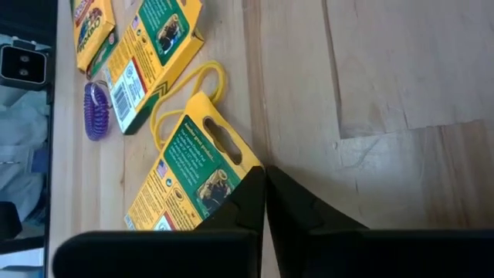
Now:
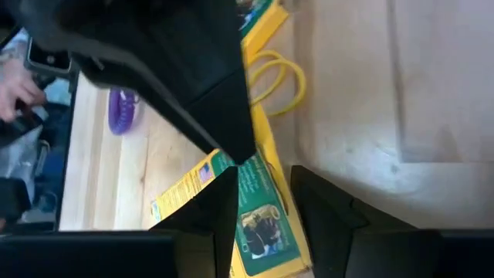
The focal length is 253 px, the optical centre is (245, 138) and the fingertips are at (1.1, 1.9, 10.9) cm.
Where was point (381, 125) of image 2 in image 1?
[323, 105]
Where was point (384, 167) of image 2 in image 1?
[327, 144]
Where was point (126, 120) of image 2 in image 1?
[101, 126]
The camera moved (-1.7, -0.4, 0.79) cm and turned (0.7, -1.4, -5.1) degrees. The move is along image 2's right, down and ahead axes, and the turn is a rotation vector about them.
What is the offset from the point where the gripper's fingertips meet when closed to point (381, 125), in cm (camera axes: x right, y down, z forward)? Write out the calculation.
In image 1: (323, 105)
Lens distortion: small
Without the rotation = (323, 105) rotated by (-0.7, 1.4, 5.1) degrees = (332, 115)
Shift in x = 332 - 381 = -49 px
Pixels from centre = 332 - 245 = 87 px
Depth = (focal length * move right - pixels from centre * move ahead) / shift = (253 * (-1.7) - 87 * 0.79) / (-49) = (-430.1 - 68.73) / (-49) = -498.83 / (-49) = 10.2 cm
Right of the camera = (x - centre x) * depth / focal length = (381 - 245) * 10.2 / 253 = 5.5 cm
Down from the camera = (y - centre y) * depth / focal length = (125 - 138) * 10.2 / 253 = -0.5 cm
From the fingertips = (right, down, depth) - fingertips = (5.5, -0.5, 10.2) - (1.1, 1.9, 10.9) = (4.4, -2.4, -0.7) cm
Between the fingers? no
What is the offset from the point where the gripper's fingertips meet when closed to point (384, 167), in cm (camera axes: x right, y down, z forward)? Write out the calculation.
In image 1: (327, 144)
Lens distortion: small
Without the rotation = (327, 144) rotated by (-0.7, 1.4, 5.1) degrees = (333, 155)
Shift in x = 333 - 384 = -51 px
Pixels from centre = 333 - 245 = 88 px
Depth = (focal length * move right - pixels from centre * move ahead) / shift = (253 * (-1.7) - 88 * 0.79) / (-51) = (-430.1 - 69.52) / (-51) = -499.62 / (-51) = 9.8 cm
Right of the camera = (x - centre x) * depth / focal length = (384 - 245) * 9.8 / 253 = 5.4 cm
Down from the camera = (y - centre y) * depth / focal length = (167 - 138) * 9.8 / 253 = 1.1 cm
From the fingertips = (right, down, depth) - fingertips = (5.4, 1.1, 9.8) - (1.1, 1.9, 10.9) = (4.3, -0.8, -1.1) cm
Between the fingers? maybe
